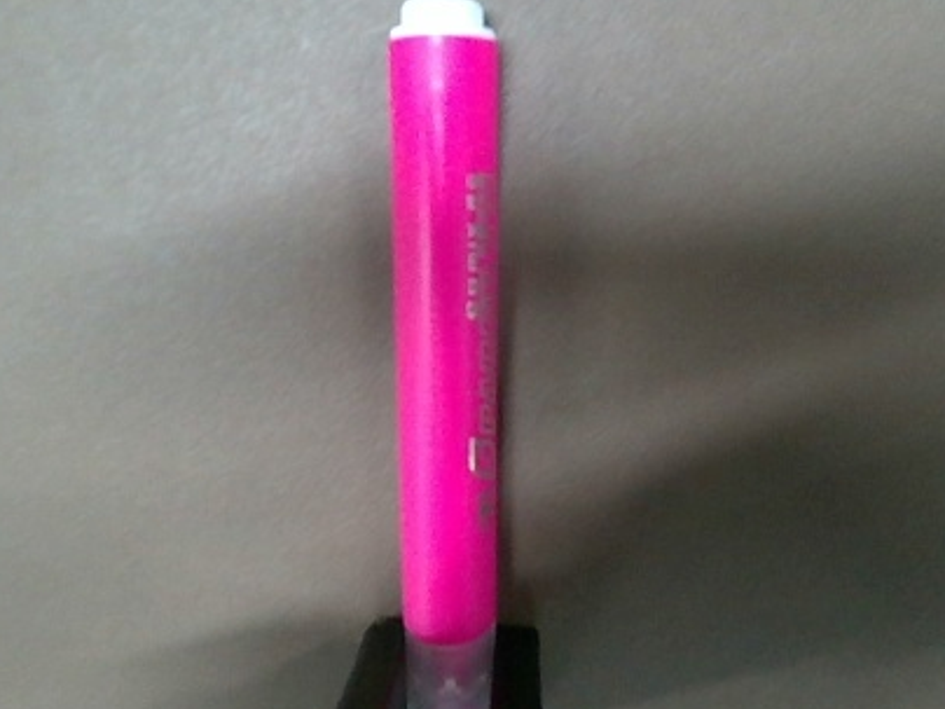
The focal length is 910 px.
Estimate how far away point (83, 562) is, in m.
0.152
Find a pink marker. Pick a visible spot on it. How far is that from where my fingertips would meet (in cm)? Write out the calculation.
Where the fingertips would meet: at (448, 682), depth: about 16.4 cm
Pink marker: at (443, 47), depth: about 11.9 cm
Forward = object depth - fingertip depth = 11.9 - 16.4 = -4.5 cm
Right of the fingertips: about 0.2 cm
Down from the fingertips: about -10.1 cm
Straight-line distance = sqrt(forward^2 + right^2 + down^2) = sqrt((-4.5)^2 + 0.2^2 + (-10.1)^2) = 11.1 cm
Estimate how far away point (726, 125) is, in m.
0.133
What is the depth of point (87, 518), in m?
0.150
